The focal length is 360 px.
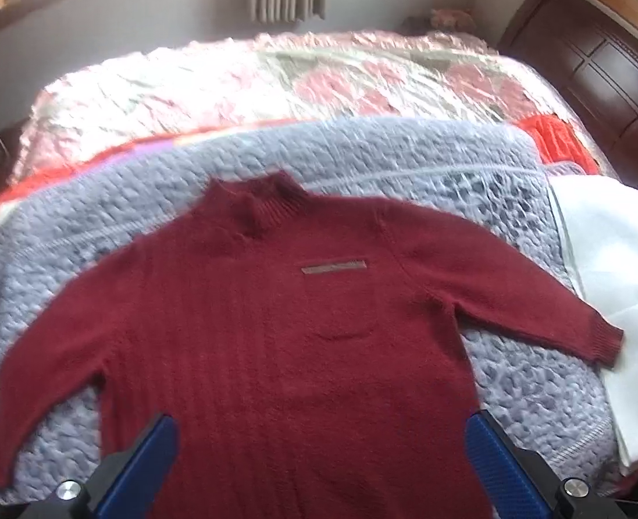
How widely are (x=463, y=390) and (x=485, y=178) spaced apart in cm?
35.6

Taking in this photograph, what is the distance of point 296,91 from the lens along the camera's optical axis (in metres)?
1.056

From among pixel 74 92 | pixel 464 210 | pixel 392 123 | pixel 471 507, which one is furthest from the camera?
pixel 74 92

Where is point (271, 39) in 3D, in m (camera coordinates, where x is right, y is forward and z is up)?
(-0.180, 1.195, 0.863)

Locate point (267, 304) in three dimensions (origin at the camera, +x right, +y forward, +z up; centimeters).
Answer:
(-6.7, 46.0, -5.7)

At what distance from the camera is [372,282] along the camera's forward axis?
18.88 inches

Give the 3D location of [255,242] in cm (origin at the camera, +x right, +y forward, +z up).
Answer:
(-8.9, 50.1, 2.4)

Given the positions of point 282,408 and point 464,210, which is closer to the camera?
point 282,408

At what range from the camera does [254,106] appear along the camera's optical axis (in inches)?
39.55

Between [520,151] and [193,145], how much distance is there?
1.975 feet

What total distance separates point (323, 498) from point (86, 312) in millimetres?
398

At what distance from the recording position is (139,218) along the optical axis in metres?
0.510

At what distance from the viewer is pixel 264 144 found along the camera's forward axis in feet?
1.850

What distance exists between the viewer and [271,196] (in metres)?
0.523

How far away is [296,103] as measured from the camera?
1.017m

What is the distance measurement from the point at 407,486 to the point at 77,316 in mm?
493

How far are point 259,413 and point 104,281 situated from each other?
293mm

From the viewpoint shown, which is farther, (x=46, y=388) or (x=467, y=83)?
(x=467, y=83)

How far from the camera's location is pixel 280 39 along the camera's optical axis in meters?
1.197

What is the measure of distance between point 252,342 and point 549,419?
43.9 cm

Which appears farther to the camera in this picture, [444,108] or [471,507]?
[444,108]

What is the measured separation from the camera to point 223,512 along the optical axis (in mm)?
320

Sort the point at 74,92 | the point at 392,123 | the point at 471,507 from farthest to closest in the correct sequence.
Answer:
the point at 74,92
the point at 392,123
the point at 471,507
